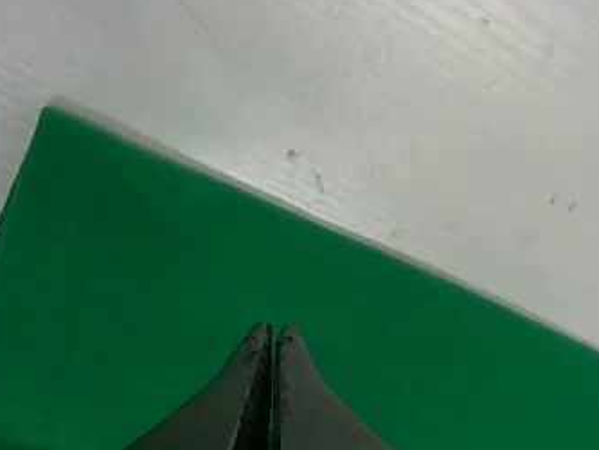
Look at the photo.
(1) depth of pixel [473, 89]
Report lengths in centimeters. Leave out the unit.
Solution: 20.4
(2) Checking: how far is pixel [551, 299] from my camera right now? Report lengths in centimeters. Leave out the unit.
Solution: 24.1
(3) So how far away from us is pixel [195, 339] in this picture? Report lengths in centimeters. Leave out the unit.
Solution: 21.6
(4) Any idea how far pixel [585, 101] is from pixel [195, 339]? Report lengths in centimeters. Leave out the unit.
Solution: 13.9
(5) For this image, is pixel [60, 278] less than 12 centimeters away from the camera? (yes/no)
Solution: No.
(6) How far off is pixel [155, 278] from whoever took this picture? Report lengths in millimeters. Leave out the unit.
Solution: 205
